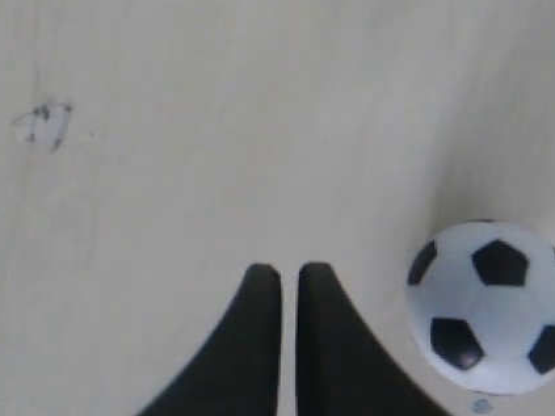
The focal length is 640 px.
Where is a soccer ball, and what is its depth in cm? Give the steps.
Location: (493, 305)
Opposite edges: (493, 221), (493, 394)
Apparent size = 394 - 221 = 173 px
Real size: about 3.4 cm
Distance from the camera = focal length * real size / apparent size = 640 * 3.4 / 173 = 12.6 cm
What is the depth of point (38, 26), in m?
0.134
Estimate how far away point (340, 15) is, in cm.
13.9
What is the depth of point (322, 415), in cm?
7.1
